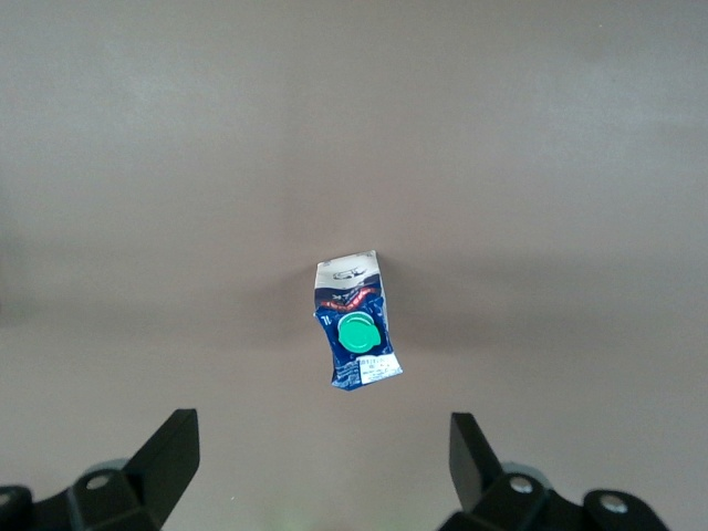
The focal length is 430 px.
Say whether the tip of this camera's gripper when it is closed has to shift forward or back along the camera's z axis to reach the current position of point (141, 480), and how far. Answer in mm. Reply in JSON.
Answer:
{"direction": "back", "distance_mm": 51}

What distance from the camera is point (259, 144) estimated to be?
1.652 feet

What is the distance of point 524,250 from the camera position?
545 millimetres

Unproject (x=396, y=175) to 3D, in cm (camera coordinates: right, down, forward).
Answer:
(4.8, -11.1, 51.7)

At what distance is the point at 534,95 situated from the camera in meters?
0.499

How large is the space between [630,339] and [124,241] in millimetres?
676

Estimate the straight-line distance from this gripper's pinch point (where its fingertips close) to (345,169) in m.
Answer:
0.392

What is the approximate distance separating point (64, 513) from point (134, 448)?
1.938 feet

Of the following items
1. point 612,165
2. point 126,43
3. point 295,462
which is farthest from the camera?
point 295,462

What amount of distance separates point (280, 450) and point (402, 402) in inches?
7.38

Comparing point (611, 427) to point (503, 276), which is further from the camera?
point (611, 427)

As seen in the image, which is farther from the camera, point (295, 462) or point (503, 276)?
point (295, 462)

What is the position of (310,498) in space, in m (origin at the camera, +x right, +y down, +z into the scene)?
(-0.069, 0.342, 0.629)

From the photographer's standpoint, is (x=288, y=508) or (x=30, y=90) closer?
(x=30, y=90)

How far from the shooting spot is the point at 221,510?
0.630 metres

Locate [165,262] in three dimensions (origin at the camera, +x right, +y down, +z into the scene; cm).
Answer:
(-24.0, -0.6, 53.5)

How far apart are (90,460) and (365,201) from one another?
53.3 cm

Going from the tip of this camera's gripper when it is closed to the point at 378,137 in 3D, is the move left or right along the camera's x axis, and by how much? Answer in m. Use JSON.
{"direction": "right", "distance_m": 0.037}

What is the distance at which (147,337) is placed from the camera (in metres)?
0.559

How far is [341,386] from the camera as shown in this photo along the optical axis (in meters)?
0.368

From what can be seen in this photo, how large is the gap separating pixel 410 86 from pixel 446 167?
10.2 centimetres

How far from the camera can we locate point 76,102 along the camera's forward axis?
19.14 inches

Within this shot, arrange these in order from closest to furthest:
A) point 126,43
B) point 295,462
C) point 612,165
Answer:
1. point 126,43
2. point 612,165
3. point 295,462

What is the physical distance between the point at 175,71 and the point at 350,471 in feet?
1.877

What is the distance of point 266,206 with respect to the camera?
1.711 ft

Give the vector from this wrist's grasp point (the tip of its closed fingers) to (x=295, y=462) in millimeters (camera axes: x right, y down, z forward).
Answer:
(-77, 222, 449)

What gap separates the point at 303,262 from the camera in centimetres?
54.0
